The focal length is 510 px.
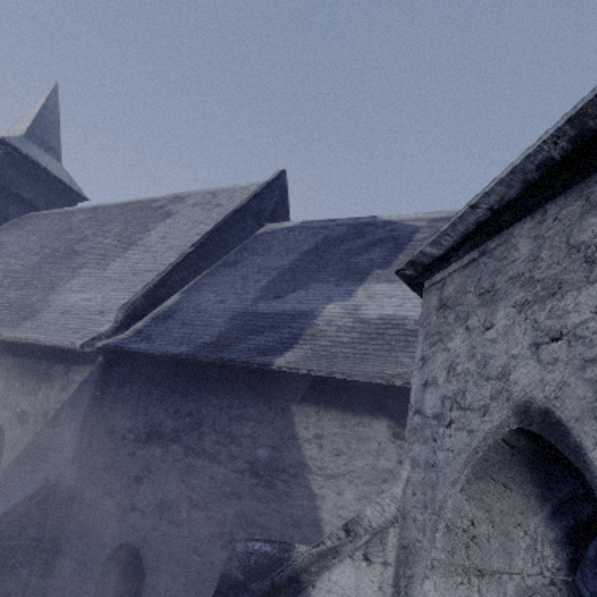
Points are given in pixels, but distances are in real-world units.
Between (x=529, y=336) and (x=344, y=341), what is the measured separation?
201 inches

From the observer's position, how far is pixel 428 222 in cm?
1112

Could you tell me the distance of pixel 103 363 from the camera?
353 inches

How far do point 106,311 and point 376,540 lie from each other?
8.20m

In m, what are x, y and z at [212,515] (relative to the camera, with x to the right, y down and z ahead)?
(-1.27, 3.19, 7.11)

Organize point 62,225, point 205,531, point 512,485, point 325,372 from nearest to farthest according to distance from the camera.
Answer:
point 512,485, point 325,372, point 205,531, point 62,225

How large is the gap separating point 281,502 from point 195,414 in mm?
2074

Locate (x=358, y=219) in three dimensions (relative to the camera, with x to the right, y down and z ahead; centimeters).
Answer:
(136, -183, 1236)

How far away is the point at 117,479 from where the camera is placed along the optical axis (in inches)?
321

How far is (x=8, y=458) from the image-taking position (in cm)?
907

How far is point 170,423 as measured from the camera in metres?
8.08

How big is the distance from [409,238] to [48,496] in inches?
326

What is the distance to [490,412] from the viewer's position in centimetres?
252

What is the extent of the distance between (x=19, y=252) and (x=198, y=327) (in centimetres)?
991

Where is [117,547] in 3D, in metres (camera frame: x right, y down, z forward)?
(-2.95, 4.05, 7.72)

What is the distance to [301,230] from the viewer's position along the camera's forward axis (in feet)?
41.3

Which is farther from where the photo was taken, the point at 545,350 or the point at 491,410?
the point at 491,410

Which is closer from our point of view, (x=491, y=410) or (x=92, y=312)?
(x=491, y=410)

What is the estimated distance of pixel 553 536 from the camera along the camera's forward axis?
2.46 m

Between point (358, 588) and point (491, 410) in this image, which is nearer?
point (491, 410)

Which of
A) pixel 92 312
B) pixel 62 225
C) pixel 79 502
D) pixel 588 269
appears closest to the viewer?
pixel 588 269

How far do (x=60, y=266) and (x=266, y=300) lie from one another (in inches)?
276

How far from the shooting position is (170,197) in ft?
52.7
